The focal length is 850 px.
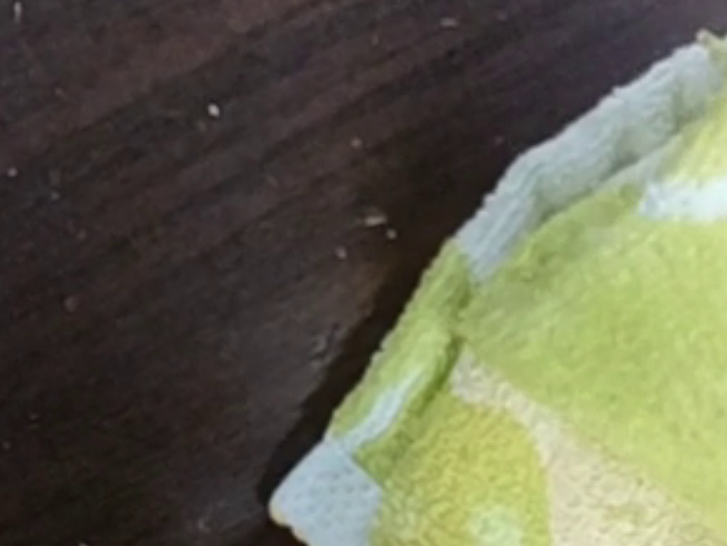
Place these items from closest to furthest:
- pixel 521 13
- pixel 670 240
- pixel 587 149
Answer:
pixel 670 240
pixel 587 149
pixel 521 13

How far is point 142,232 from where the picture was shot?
0.12 meters

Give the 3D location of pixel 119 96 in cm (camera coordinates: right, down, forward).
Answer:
(-3.7, -2.6, 12.2)

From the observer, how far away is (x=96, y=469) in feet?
0.40

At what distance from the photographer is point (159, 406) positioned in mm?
124

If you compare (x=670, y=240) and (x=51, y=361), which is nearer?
(x=670, y=240)

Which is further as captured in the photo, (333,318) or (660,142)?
(333,318)

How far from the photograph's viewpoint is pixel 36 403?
0.12 m

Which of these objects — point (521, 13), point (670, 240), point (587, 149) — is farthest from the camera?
point (521, 13)

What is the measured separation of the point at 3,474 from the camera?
0.383 ft

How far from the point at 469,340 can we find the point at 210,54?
0.191 feet

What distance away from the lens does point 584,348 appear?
0.10 m

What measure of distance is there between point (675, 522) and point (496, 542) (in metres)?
0.04

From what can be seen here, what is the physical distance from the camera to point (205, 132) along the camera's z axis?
0.13m

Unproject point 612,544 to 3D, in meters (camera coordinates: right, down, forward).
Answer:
(0.039, 0.043, 0.125)

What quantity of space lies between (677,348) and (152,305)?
7.4cm

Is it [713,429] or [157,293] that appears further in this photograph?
[157,293]

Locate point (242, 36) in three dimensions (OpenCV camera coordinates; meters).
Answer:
(-0.019, -0.036, 0.127)

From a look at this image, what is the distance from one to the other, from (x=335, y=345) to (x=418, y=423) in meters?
0.02

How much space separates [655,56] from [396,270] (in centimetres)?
6.6

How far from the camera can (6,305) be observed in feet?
0.38

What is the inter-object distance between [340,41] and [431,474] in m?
0.07

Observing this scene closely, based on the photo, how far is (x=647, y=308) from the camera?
0.10m
